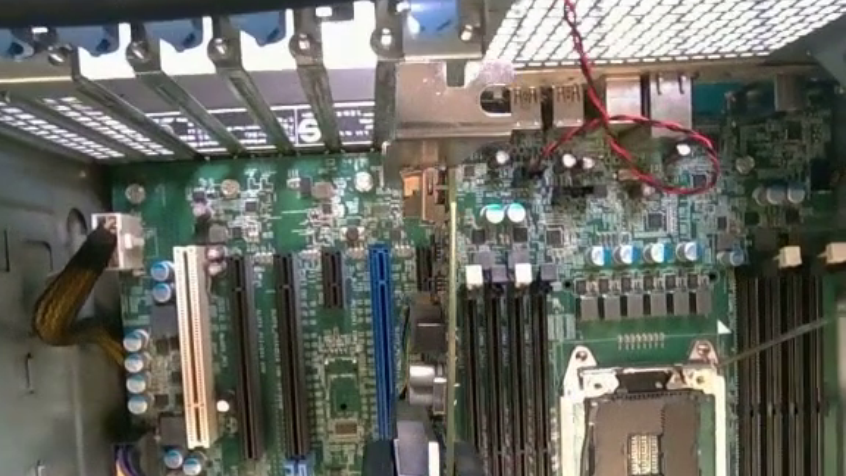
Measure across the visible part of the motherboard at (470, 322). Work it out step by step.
Actual size ≈ 30.7 cm
Edges: (124, 322), (810, 322)
Size in pixels = 810 - 124 = 686 px
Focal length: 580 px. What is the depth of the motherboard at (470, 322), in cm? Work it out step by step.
Depth = focal length * actual size / size in pixels = 580 * 30.7 / 686 = 26.0 cm
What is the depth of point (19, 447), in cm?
19.3
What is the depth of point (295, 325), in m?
0.249
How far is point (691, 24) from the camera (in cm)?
18.0
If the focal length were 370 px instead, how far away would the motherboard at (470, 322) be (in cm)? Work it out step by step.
Depth = focal length * actual size / size in pixels = 370 * 30.7 / 686 = 16.6 cm
